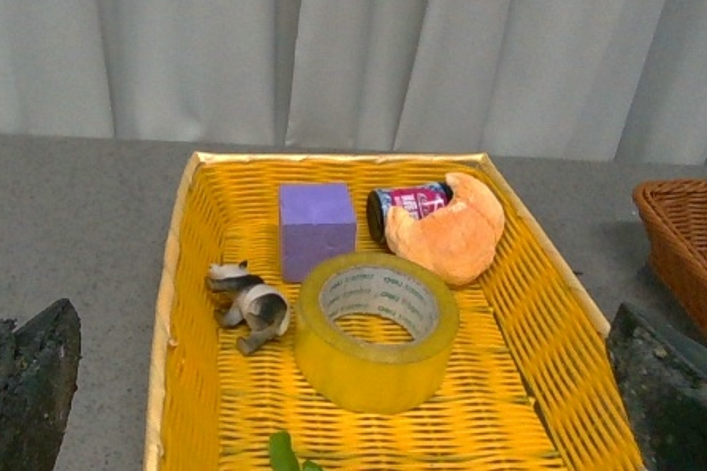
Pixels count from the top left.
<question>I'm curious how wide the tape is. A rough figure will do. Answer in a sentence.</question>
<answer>The tape measures 10 centimetres across.</answer>
